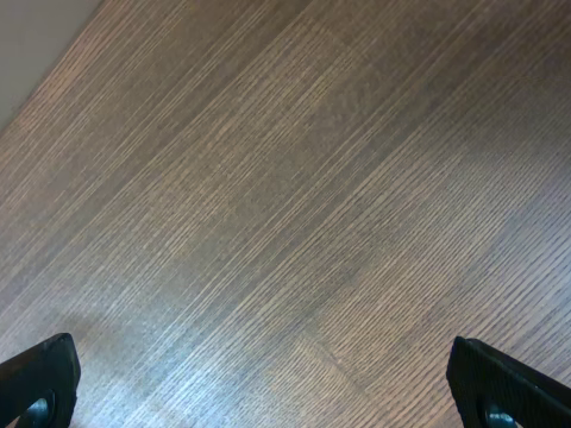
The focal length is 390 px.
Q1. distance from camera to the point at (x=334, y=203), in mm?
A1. The depth is 271 mm.

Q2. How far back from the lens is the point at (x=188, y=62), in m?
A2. Maybe 0.291 m.

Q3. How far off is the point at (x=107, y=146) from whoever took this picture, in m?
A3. Close to 0.295 m.

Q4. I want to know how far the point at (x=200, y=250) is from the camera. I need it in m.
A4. Approximately 0.281 m.

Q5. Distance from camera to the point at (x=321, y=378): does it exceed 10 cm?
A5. Yes.

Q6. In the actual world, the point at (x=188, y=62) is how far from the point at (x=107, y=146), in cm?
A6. About 9.1 cm.

